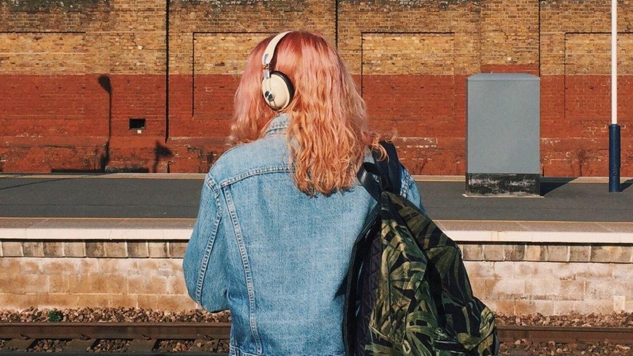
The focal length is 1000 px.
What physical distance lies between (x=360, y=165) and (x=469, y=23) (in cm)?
2200

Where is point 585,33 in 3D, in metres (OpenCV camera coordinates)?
(6.39, -3.44, 23.26)

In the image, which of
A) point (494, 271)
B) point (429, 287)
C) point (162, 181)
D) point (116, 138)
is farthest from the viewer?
point (116, 138)

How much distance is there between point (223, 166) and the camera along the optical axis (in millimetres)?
2403

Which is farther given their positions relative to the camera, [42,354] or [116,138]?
[116,138]

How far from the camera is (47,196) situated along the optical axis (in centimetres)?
1655

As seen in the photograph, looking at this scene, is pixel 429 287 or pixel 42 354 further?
pixel 42 354

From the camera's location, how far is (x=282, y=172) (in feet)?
7.82

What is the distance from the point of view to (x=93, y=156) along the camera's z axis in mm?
24767

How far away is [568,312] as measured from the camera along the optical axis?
10261mm

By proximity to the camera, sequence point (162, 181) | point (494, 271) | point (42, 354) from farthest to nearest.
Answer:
point (162, 181) → point (494, 271) → point (42, 354)

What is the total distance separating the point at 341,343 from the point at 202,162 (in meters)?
22.4

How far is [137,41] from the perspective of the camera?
970 inches

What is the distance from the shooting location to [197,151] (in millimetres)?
24645

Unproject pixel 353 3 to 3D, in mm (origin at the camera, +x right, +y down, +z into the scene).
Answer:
(906, -4219, 24098)

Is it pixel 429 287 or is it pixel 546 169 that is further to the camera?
pixel 546 169

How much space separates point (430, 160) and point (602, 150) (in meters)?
4.10

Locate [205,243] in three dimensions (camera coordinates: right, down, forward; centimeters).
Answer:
(-27, 16, 245)

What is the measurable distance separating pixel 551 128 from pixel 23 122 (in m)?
12.8

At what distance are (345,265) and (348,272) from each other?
2cm

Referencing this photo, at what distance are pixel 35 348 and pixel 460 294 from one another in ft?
24.1

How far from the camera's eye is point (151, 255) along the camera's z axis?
10603mm

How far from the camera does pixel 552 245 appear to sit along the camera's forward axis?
10205 millimetres
